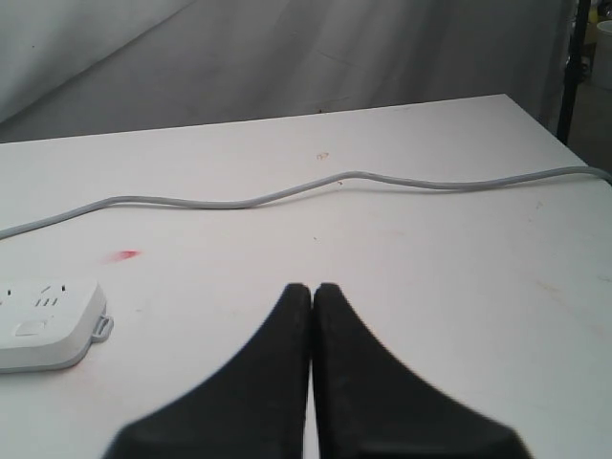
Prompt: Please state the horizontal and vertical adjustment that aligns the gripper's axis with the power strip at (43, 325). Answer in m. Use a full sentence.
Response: The in-plane displacement from the gripper axis to the power strip at (43, 325) amounts to 0.180 metres left and 0.117 metres down.

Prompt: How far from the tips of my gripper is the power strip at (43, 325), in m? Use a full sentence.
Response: The straight-line distance between the gripper tips and the power strip at (43, 325) is 0.281 metres.

